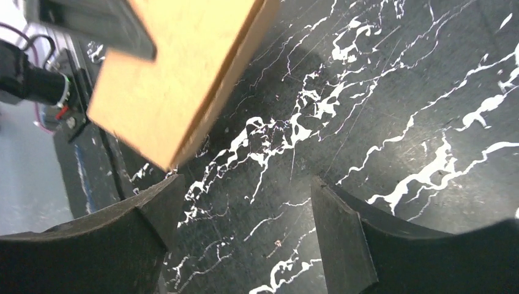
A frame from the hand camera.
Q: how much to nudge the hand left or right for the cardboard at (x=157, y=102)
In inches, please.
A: Around 3.1 inches to the left.
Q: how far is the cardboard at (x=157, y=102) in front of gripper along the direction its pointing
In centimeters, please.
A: 9.4 centimeters or so.
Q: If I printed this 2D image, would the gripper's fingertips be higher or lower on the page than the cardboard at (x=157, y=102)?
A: In the 2D image, the gripper's fingertips appear lower than the cardboard at (x=157, y=102).
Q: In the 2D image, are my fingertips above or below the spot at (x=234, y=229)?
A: The fingertips appear above the spot at (x=234, y=229) in the 2D image.
